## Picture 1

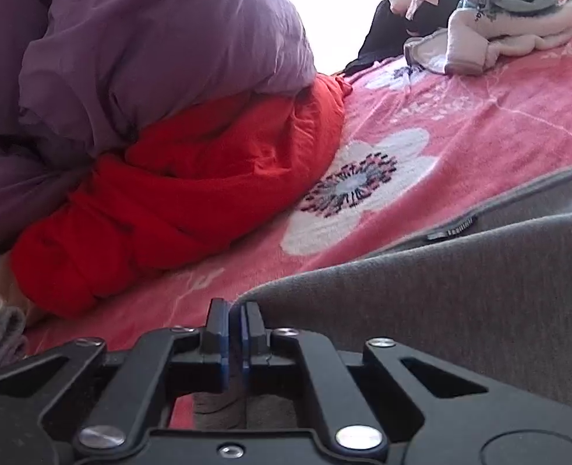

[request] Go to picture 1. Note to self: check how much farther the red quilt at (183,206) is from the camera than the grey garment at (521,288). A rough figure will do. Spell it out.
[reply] Twenty-eight centimetres
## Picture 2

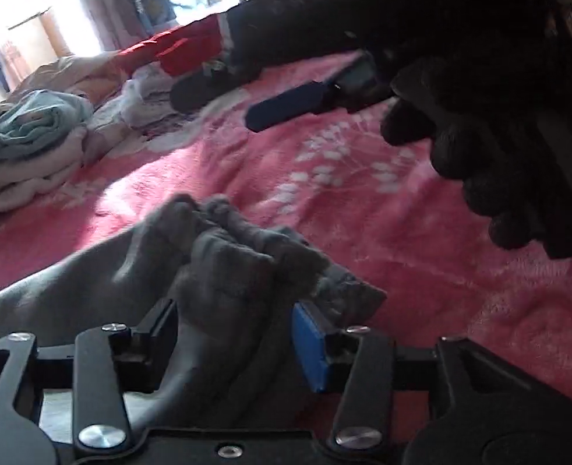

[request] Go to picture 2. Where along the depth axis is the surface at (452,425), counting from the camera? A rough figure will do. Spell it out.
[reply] Six centimetres
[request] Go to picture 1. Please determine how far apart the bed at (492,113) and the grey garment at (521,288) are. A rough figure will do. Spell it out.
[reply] Thirty-five centimetres
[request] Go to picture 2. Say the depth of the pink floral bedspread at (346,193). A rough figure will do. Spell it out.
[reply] Thirty-two centimetres
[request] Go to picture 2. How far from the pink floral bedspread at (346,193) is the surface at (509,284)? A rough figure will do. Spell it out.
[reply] Fifteen centimetres
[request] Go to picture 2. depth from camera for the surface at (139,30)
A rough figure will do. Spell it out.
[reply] One hundred ninety-eight centimetres
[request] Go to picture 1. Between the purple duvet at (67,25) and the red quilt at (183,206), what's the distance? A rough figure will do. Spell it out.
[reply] Twenty-five centimetres
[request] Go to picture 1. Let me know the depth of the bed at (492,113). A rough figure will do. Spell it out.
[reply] Forty-three centimetres
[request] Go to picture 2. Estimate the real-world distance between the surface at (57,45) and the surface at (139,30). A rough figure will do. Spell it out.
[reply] One hundred forty-seven centimetres
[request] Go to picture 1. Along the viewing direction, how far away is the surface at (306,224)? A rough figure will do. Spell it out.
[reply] Forty-three centimetres
